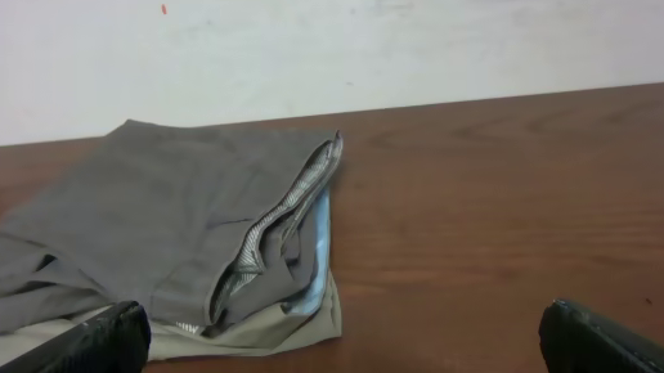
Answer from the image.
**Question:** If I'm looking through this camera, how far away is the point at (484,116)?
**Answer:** 56.7 centimetres

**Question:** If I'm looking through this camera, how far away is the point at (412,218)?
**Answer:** 39.7 centimetres

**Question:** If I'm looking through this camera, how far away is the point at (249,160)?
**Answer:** 36.3 centimetres

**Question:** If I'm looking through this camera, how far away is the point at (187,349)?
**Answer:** 27.7 centimetres

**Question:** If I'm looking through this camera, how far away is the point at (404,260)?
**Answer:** 35.1 centimetres

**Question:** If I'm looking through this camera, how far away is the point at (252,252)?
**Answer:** 28.0 centimetres

